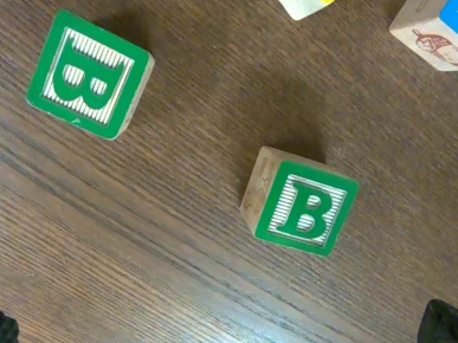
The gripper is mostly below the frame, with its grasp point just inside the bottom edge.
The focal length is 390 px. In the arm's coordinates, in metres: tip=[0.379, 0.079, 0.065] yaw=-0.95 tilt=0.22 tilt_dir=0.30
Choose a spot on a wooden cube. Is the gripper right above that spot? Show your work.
Wooden cube: pixel (309, 1)
Spot straight below the gripper: (192, 232)
Gap right in the image ~ 0.036 m
Gap up in the image ~ 0.087 m
Image right, in the arm's axes = (cos(yaw), sin(yaw)) = (cos(-0.95), sin(-0.95)) = (0.582, -0.813)
Image up, in the arm's axes = (-sin(yaw), cos(yaw)) = (0.813, 0.582)
Move = gap right * image right + gap up * image up = 0.036 * (0.582, -0.813) + 0.087 * (0.813, 0.582) = (0.092, 0.021) m
Target = tip + move = (0.379, 0.079) + (0.092, 0.021) = (0.471, 0.100) m
Length of the move = sqrt(0.092**2 + 0.021**2) = 0.094 m
Lined up (within 0.02 m)? 0.094 >= 0.02, so no
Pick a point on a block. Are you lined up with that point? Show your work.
Block: pixel (94, 66)
Spot straight below the gripper: (192, 232)
Gap right in the image ~ -0.031 m
Gap up in the image ~ 0.065 m
Image right, in the arm's axes = (cos(yaw), sin(yaw)) = (cos(-0.95), sin(-0.95)) = (0.582, -0.813)
Image up, in the arm's axes = (-sin(yaw), cos(yaw)) = (0.813, 0.582)
Move = gap right * image right + gap up * image up = -0.031 * (0.582, -0.813) + 0.065 * (0.813, 0.582) = (0.035, 0.063) m
Target = tip + move = (0.379, 0.079) + (0.035, 0.063) = (0.414, 0.142) m
Length of the move = sqrt(0.035**2 + 0.063**2) = 0.072 m
Lined up (within 0.02 m)? 0.072 >= 0.02, so no
